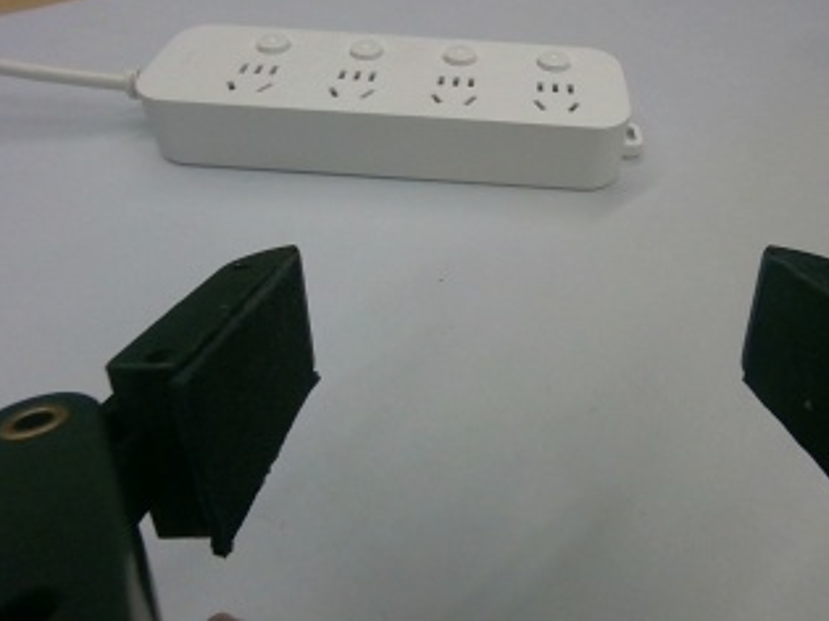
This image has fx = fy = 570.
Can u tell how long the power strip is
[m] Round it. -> about 0.20 meters
